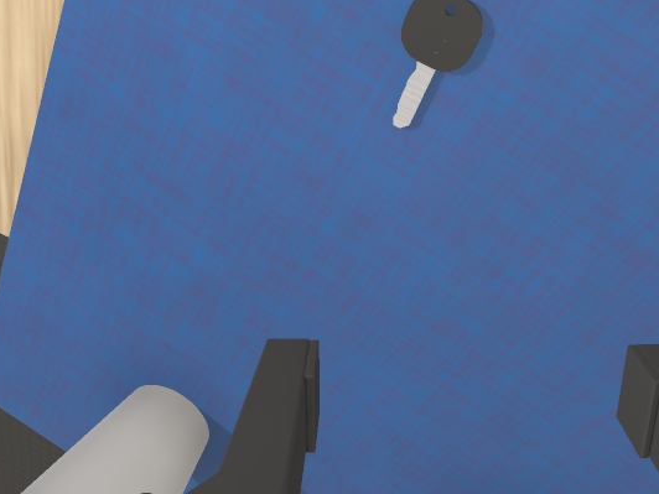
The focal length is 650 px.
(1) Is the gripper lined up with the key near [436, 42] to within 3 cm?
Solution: no
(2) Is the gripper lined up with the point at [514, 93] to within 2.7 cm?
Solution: no
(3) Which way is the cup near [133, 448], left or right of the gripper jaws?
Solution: left
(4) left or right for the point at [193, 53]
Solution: left
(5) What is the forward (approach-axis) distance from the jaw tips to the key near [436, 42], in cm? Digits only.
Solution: 11.0
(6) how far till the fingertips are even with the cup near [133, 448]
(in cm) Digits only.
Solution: 15.1
